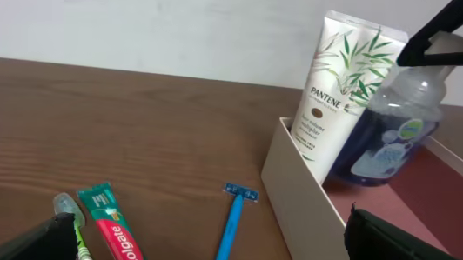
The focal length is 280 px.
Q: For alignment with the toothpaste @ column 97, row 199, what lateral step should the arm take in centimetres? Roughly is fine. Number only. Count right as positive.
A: -11
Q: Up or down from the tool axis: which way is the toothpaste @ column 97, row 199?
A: down
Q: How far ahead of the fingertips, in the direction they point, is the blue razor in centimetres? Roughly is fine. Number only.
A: 19
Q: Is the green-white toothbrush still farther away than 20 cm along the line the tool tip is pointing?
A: Nope.
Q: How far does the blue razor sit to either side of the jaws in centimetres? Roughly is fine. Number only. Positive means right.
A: +4
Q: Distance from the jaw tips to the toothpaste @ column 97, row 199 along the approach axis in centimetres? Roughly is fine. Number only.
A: 15
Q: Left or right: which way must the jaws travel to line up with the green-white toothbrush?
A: left
